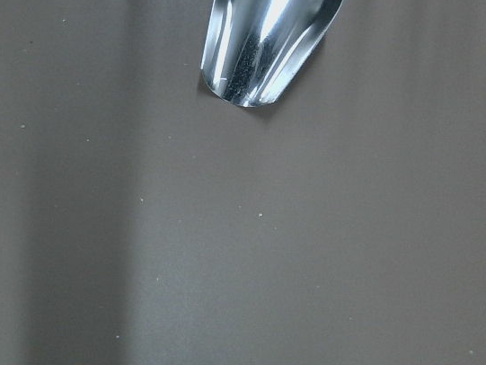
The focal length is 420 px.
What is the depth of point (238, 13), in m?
0.335
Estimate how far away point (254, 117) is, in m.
0.360
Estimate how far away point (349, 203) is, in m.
0.363
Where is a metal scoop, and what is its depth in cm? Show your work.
Location: (275, 20)
Opposite edges: (213, 3), (327, 29)
Apparent size = √((327 − 213)² + (29 − 3)²) = 117 px
Physical size ≈ 9.4 cm
Distance = focal length × physical size ÷ apparent size = 420 × 9.4 ÷ 117 = 33.7 cm
